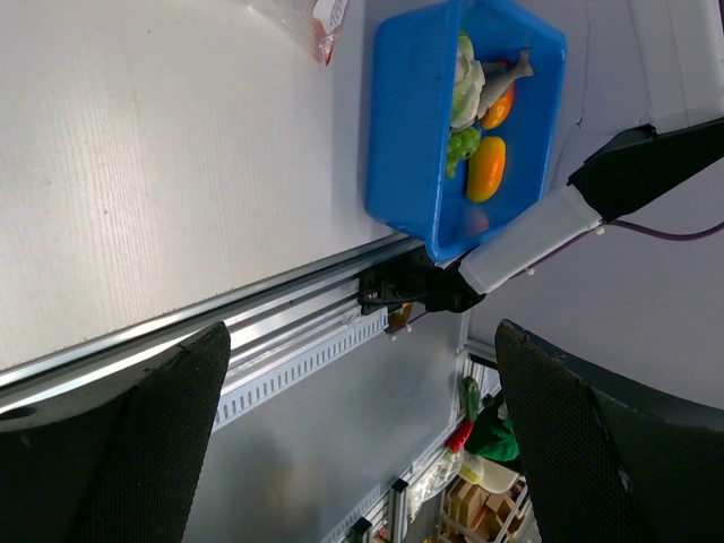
> gripper has to go right for the metal rail at 272,328?
no
> gripper has to go right for the tray at 407,125?
yes
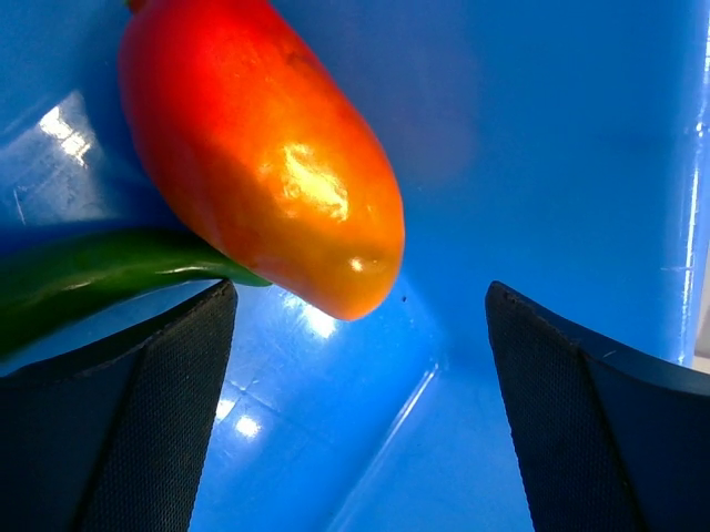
> gripper has to go right for the green pepper at 67,288?
no
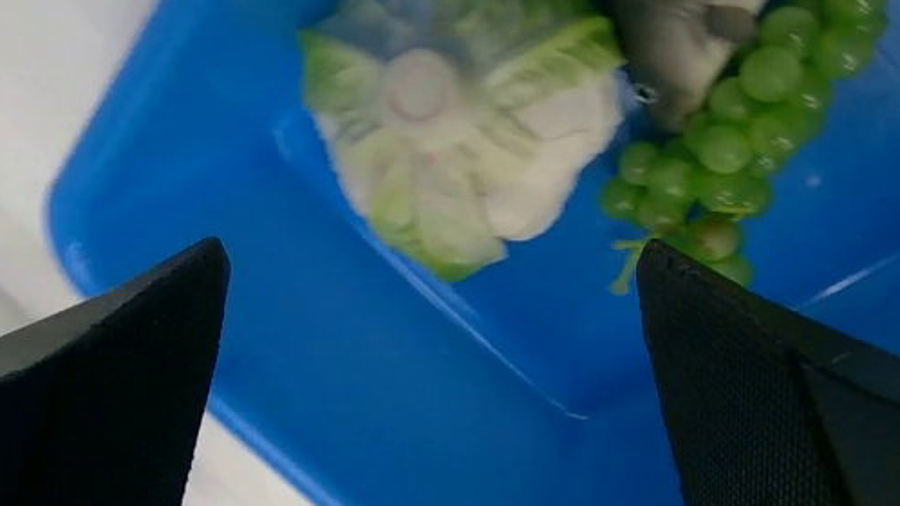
> gripper has to go right for the blue tray at 387,445?
no
